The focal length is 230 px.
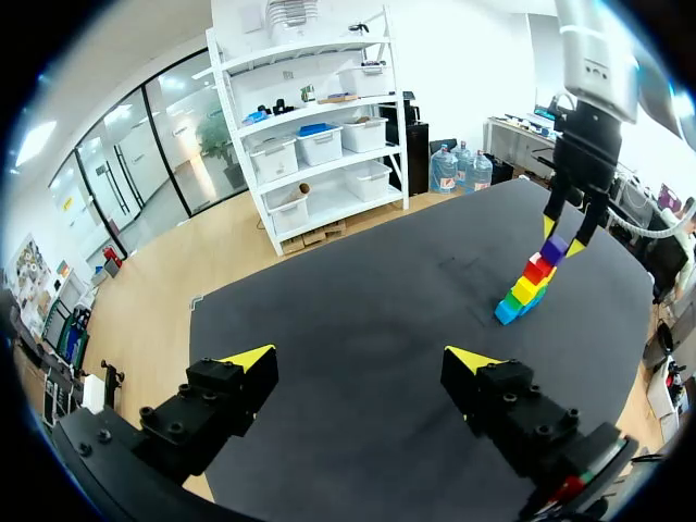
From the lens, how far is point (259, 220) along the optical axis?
6.793 feet

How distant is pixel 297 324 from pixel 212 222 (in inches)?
99.66

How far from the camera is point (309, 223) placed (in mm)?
1590

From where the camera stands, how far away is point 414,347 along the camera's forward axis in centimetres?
31.3

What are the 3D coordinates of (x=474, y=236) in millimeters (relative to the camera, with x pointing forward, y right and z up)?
(474, 266, 67)

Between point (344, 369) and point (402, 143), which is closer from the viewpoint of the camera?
point (344, 369)

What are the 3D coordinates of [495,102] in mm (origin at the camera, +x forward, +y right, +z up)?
(1947, 1726, 2059)

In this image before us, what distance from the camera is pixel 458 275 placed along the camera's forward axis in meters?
0.400

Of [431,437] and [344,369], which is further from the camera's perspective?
[344,369]

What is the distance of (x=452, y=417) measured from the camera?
22.9cm

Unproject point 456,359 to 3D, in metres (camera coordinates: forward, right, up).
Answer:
(0.091, 0.044, -0.042)

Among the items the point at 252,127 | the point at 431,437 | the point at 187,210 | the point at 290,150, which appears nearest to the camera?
the point at 431,437

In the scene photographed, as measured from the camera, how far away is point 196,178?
229.3 centimetres

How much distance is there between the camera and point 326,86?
1.382 m

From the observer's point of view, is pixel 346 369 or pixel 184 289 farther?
pixel 184 289

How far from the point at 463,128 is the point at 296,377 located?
9.291ft

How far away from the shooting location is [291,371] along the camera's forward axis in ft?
0.999

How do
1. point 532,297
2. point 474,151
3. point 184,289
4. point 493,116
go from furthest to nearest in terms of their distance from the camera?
point 493,116 → point 474,151 → point 184,289 → point 532,297

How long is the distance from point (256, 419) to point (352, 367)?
166 mm

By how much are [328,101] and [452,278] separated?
4.362 ft

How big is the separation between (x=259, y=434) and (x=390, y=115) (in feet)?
6.405

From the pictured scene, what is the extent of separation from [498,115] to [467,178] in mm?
1423

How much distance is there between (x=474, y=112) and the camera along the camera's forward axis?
199.4 centimetres
